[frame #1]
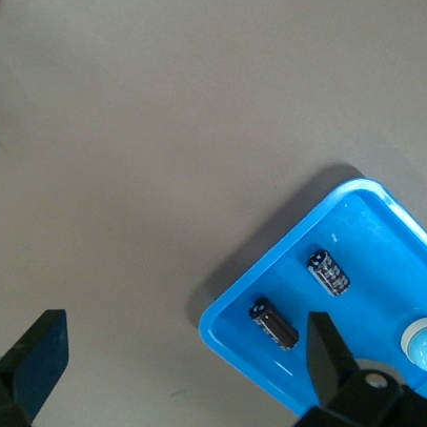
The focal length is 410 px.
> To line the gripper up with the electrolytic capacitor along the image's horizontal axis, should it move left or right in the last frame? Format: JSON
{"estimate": "right"}
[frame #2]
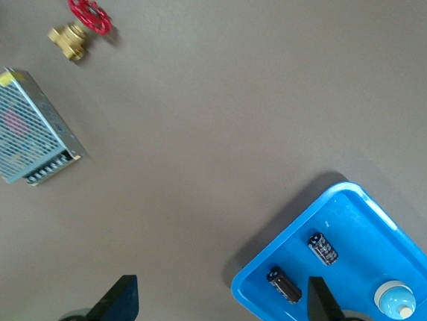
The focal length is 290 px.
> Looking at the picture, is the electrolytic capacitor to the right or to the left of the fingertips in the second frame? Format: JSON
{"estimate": "right"}
